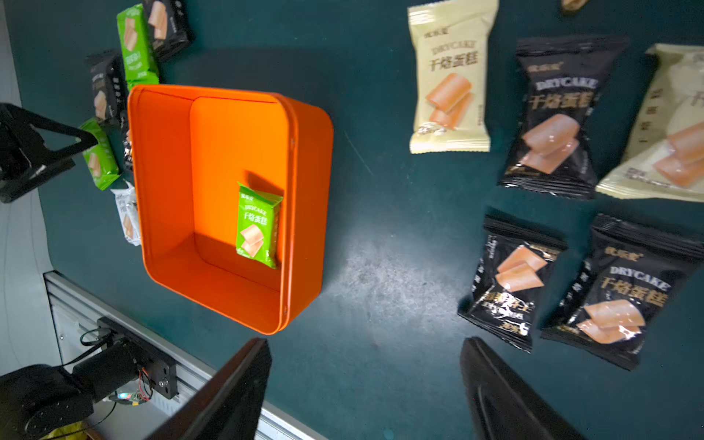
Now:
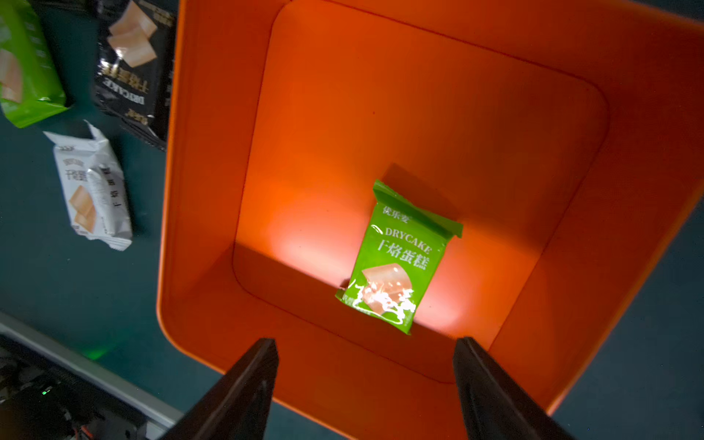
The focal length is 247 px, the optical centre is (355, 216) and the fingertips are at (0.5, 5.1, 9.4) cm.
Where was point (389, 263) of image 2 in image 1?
[251, 225]
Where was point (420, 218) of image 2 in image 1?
[257, 196]
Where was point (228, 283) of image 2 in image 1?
[192, 256]
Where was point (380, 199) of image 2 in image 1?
[240, 190]
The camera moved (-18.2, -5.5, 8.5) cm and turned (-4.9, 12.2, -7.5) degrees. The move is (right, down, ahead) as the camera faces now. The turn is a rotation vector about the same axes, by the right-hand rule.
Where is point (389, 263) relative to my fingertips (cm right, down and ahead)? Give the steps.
Same point in image 1: (251, 225)
Lens distortion: small
Without the rotation = (251, 225) rotated by (4.9, -12.2, 7.5) degrees = (183, 184)
Disparity in x = 183 - 389 = -206 px
Pixels from centre = 183 - 355 = -172 px
Depth = (focal length × move right - pixels from centre × move ahead) / disparity = (247 × (-18.2) - (-172) × 8.5) / (-206) = (-4495.4 - (-1462)) / (-206) = -3033.4 / (-206) = 14.7 cm
Right of the camera ≈ 2.0 cm
Down from the camera ≈ 2.6 cm
From the fingertips = (right, down, depth) - fingertips = (2.0, 2.6, 14.7) - (0.5, 5.1, 9.4) = (1.5, -2.5, 5.3) cm
Between the fingers? no
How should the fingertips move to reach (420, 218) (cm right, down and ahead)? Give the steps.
Same point in image 1: (257, 196)
Lens distortion: small
Without the rotation = (257, 196) rotated by (4.9, -12.2, 7.5) degrees = (193, 153)
Disparity in x = 193 - 420 = -227 px
Pixels from centre = 193 - 355 = -162 px
Depth = (focal length × move right - pixels from centre × move ahead) / disparity = (247 × (-18.2) - (-162) × 8.5) / (-227) = (-4495.4 - (-1377)) / (-227) = -3118.4 / (-227) = 13.7 cm
Right of the camera = (x - centre x) × depth / focal length = (420 - 355) × 13.7 / 247 = 3.6 cm
Down from the camera = (y - centre y) × depth / focal length = (218 - 216) × 13.7 / 247 = 0.1 cm
From the fingertips = (right, down, depth) - fingertips = (3.6, 0.1, 13.7) - (0.5, 5.1, 9.4) = (3.1, -5.0, 4.3) cm
Between the fingers? no
